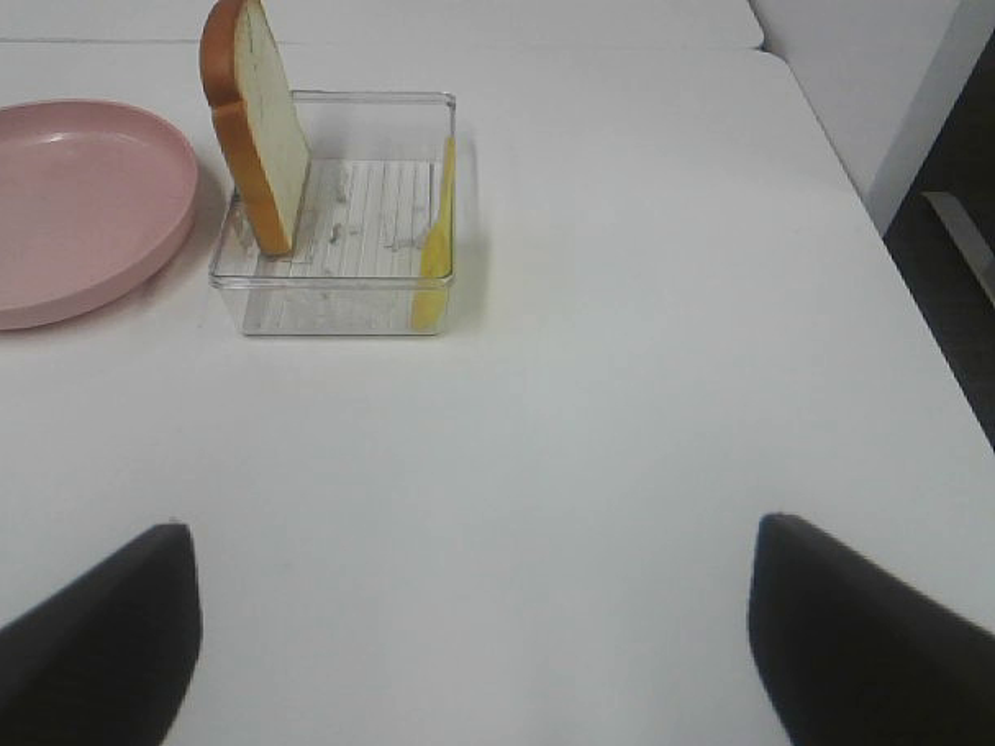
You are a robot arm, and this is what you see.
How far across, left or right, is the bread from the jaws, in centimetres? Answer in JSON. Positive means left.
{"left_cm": 11.4}
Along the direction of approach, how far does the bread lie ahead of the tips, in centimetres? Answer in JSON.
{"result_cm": 36.9}
